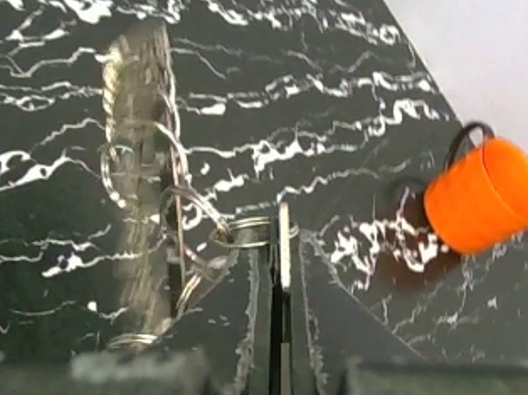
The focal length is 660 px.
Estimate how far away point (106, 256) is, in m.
0.43
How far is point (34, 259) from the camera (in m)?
0.40
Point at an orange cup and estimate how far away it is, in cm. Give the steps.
Location: (488, 197)
Edges: (440, 236), (524, 153)
Size in the image = sqrt((524 - 440)^2 + (236 - 153)^2) = 118 px
True size ≈ 11.3 cm
Distance from the camera = focal length * true size / size in the image = 660 * 11.3 / 118 = 63.2 cm
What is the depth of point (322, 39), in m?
0.70
